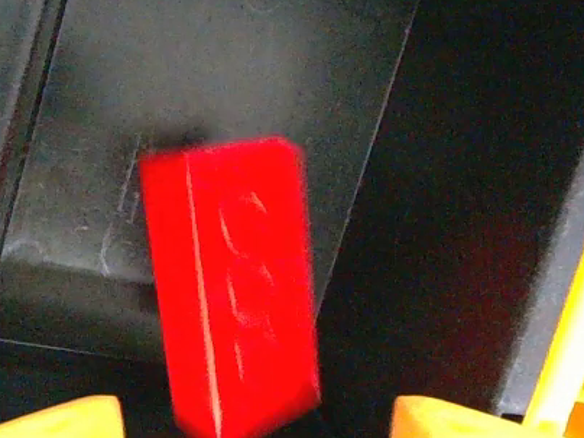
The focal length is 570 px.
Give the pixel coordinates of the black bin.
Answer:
(18, 155)

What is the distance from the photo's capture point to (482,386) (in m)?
0.12

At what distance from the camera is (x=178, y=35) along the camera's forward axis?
15.2cm

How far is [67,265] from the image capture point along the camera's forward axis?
0.15m

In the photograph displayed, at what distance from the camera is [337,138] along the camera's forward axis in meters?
0.18

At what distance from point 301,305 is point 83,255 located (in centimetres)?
6.2

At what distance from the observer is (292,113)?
0.17 metres

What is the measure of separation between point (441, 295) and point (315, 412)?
58 millimetres

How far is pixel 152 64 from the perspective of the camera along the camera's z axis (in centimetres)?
15.1

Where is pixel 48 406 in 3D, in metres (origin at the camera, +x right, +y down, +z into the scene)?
(-0.060, 0.046, 0.135)

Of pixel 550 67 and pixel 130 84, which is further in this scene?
pixel 130 84

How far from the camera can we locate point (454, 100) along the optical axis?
15.3 cm

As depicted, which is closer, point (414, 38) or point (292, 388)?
point (292, 388)

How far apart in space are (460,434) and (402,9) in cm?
13.6

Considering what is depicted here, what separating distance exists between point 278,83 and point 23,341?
103 mm

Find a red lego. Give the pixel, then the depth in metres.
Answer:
[230,285], 0.131 metres

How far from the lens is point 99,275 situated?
157mm

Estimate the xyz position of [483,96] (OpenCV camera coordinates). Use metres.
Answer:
(0.047, -0.030, 0.143)
